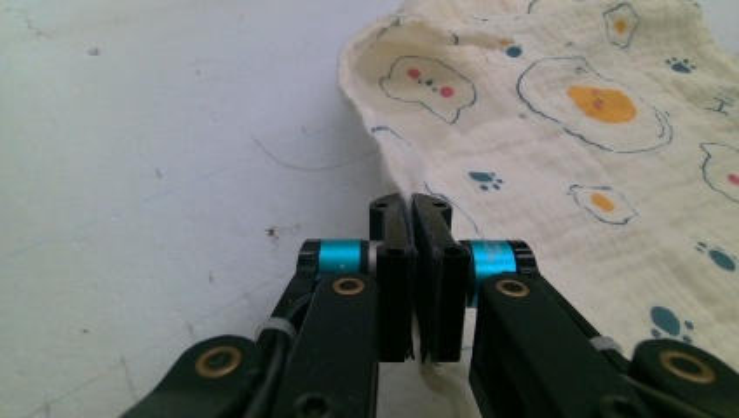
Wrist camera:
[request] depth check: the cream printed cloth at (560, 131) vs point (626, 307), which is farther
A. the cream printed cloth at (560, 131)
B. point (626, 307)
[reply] A
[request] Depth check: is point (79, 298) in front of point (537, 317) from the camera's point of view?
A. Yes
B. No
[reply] B
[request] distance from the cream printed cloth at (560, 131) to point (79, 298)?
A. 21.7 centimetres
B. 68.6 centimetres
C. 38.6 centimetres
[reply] A
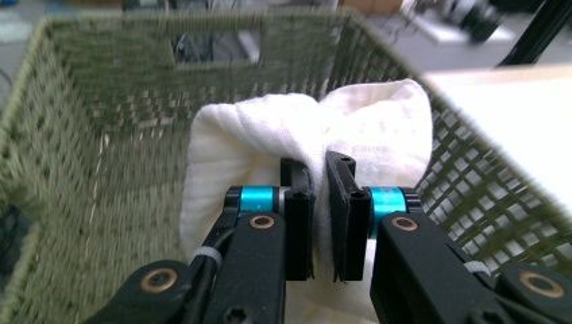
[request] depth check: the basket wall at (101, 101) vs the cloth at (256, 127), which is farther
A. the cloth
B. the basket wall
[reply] B
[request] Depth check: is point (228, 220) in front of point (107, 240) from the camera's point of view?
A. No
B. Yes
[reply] B
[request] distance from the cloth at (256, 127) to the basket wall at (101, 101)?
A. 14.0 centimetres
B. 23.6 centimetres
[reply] B
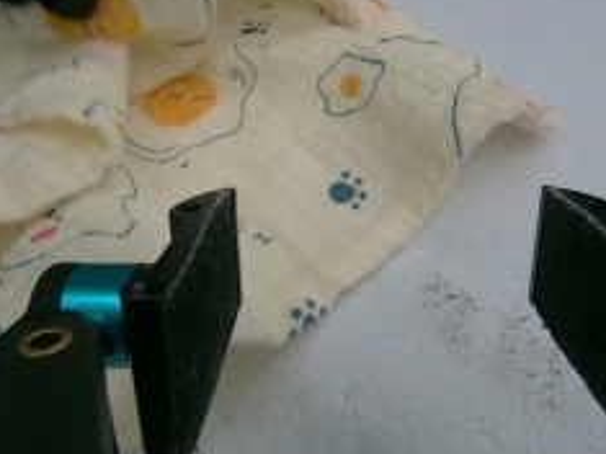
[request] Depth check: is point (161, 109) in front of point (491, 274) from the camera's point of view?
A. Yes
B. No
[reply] B
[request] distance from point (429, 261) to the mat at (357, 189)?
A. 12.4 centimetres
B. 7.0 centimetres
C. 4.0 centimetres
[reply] C
